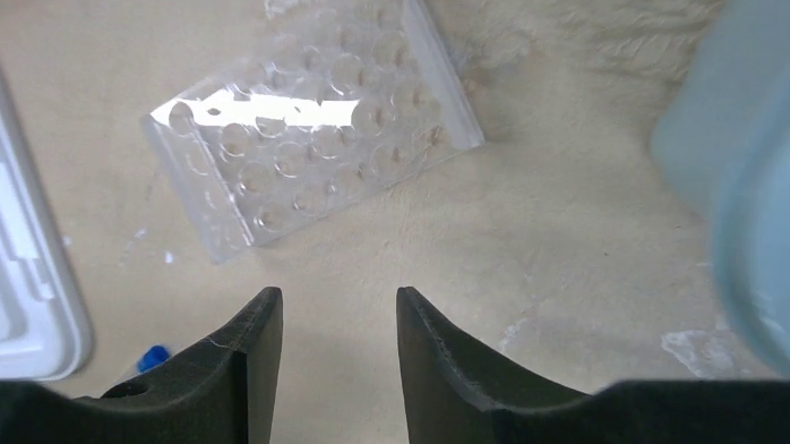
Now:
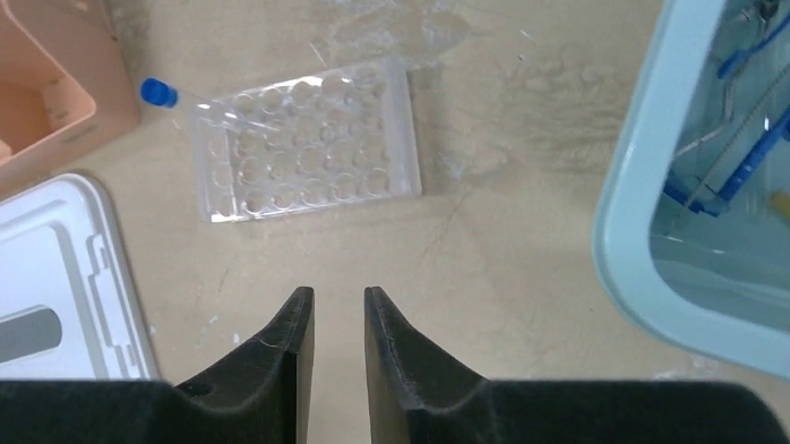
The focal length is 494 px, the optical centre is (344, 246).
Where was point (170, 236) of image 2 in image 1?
[80, 124]
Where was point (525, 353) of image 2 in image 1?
[518, 300]
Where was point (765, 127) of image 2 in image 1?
out of view
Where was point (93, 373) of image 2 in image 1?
out of view
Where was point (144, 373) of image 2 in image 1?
[58, 293]
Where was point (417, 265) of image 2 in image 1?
[396, 183]
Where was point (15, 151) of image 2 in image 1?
out of view
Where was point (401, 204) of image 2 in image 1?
[381, 102]
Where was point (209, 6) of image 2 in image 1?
out of view
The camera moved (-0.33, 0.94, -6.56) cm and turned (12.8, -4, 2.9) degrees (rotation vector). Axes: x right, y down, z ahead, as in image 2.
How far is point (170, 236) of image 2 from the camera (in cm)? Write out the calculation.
Same point in image 1: (80, 124)
Lens distortion: small
Without the rotation = (80, 124) rotated by (-12.8, 4, -2.9) degrees = (126, 251)
Parallax in x = 126 - 170 = -44 px
Pixels from centre = 126 - 344 = -218 px
Depth = (focal length × move right - pixels from centre × move ahead) / parallax = (494 × (-0.33) - (-218) × (-6.56)) / (-44) = (-163.02 - 1430.08) / (-44) = -1593.1 / (-44) = 36.2 cm
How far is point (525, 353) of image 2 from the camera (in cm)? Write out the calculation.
Same point in image 1: (518, 300)
Lens distortion: small
Without the rotation = (518, 300) rotated by (-12.8, 4, -2.9) degrees = (574, 409)
Parallax in y = 409 - 353 = 56 px
Pixels from centre = 409 - 246 = 163 px
Depth = (focal length × move down - pixels from centre × move ahead) / parallax = (494 × 0.94 - 163 × (-6.56)) / 56 = (464.36 - (-1069.28)) / 56 = 1533.64 / 56 = 27.4 cm
